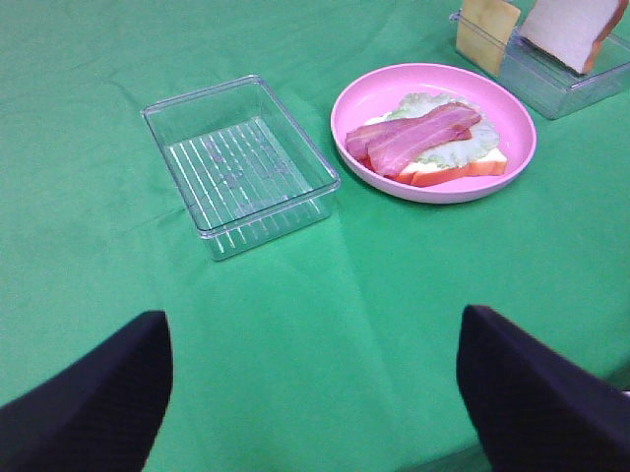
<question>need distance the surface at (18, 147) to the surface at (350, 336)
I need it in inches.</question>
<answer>16.6</answer>
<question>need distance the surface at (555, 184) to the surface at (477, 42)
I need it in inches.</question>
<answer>8.8</answer>
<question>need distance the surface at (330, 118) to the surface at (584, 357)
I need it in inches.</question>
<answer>13.7</answer>
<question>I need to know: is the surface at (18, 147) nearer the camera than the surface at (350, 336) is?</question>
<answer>No</answer>
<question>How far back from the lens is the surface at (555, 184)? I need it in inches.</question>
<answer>19.5</answer>
